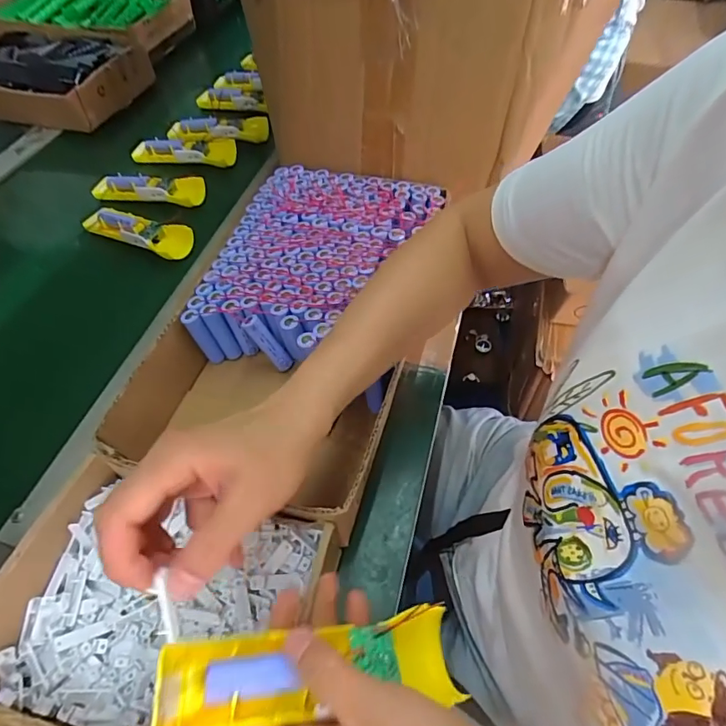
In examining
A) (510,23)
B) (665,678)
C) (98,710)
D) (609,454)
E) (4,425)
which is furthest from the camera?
(4,425)

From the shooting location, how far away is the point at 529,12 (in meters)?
0.442

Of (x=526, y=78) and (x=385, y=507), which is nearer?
(x=385, y=507)

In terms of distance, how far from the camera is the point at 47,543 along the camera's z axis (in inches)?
13.75

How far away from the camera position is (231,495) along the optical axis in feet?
0.833

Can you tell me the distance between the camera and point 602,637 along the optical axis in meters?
0.219

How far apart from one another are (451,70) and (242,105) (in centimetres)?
43.8

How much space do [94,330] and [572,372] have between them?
2.041ft

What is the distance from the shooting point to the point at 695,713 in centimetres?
18.0

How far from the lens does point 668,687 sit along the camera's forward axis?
0.190 m

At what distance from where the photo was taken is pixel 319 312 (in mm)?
460

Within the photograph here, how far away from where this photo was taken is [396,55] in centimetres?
52.7

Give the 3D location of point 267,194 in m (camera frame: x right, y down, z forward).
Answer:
(-0.112, -0.198, 0.560)

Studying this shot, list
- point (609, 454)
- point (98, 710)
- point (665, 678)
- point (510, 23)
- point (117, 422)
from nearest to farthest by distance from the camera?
point (665, 678)
point (609, 454)
point (98, 710)
point (117, 422)
point (510, 23)

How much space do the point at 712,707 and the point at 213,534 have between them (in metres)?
0.221

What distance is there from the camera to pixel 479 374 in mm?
1373

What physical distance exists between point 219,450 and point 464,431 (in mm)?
418

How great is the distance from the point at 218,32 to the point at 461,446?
105.5 cm

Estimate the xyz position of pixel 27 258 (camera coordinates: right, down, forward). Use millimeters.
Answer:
(-443, -139, 630)

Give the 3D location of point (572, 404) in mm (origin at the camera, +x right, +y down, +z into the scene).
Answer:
(116, 23, 264)

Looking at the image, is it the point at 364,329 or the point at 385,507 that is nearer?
the point at 364,329

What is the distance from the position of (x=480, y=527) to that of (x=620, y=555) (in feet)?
0.842

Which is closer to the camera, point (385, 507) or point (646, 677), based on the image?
point (646, 677)
